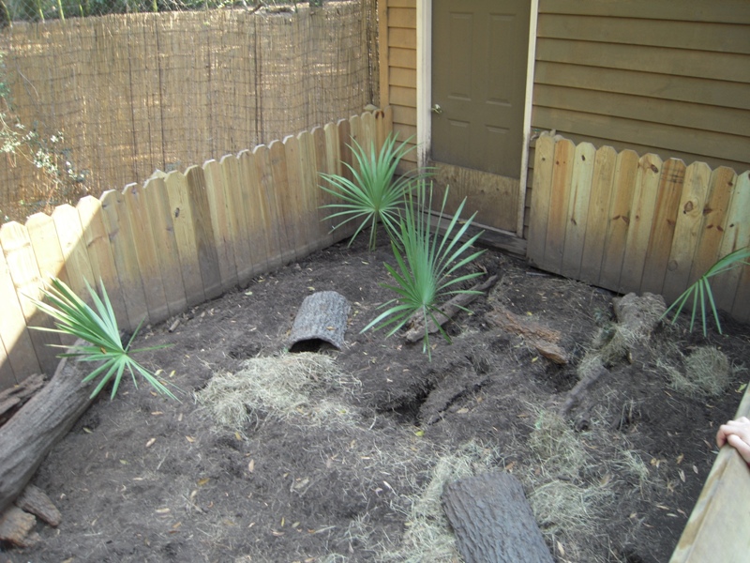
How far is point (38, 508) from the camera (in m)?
2.736
